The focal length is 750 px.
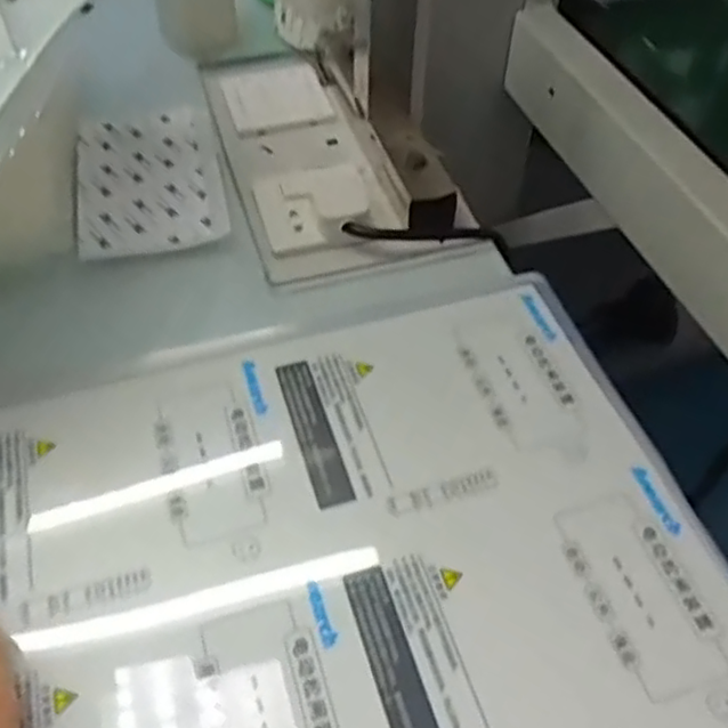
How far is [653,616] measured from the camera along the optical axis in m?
0.351

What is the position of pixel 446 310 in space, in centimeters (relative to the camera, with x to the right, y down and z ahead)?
(5.2, -3.3, 47.1)

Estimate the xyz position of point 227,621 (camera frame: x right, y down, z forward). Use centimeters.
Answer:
(-6.3, 11.9, 34.5)

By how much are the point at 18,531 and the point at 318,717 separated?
0.176m

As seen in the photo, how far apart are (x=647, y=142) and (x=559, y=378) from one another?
0.824ft

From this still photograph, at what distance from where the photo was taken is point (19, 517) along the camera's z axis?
380 millimetres

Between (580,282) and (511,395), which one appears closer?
(511,395)

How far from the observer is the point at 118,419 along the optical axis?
424 mm

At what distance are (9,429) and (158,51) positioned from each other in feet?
1.373

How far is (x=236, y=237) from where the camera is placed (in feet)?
1.755

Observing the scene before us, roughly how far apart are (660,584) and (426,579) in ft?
0.369

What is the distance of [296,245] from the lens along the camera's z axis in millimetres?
550

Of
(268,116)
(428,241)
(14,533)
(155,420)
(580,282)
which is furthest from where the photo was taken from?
(580,282)

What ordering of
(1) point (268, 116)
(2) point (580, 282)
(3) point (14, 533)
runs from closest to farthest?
(3) point (14, 533) < (1) point (268, 116) < (2) point (580, 282)

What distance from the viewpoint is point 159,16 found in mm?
683

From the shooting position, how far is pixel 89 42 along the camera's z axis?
617 mm

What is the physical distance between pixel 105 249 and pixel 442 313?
24.2 centimetres

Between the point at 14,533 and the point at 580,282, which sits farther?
the point at 580,282

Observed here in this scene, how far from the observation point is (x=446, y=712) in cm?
32.4

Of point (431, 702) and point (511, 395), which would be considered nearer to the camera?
point (431, 702)

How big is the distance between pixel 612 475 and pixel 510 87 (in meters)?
0.510

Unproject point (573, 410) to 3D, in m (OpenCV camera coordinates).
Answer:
(0.119, 0.026, 0.425)

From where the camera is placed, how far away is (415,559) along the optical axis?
0.368m
